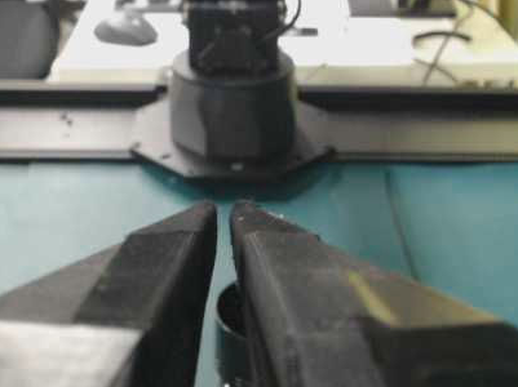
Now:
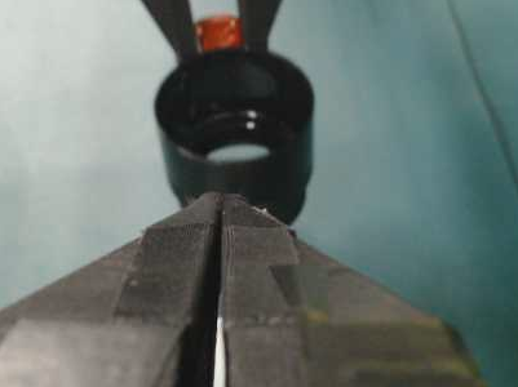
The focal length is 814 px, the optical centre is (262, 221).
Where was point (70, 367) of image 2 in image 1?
on the gripper
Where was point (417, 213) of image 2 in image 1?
out of view
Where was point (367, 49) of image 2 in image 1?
hidden
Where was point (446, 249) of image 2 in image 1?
out of view
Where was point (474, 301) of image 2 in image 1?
out of view
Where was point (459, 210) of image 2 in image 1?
out of view
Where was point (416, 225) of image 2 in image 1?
out of view
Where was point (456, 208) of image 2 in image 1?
out of view
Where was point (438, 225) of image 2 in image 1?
out of view
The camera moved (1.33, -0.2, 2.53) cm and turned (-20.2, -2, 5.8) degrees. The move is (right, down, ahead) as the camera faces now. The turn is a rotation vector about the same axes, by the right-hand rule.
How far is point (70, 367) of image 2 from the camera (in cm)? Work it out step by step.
Same point in image 1: it moves with the camera, so can't triangulate
Depth ≈ 6.2 cm
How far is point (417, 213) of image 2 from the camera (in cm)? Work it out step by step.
Same point in image 1: out of view, so can't triangulate
Depth ≈ 44.5 cm
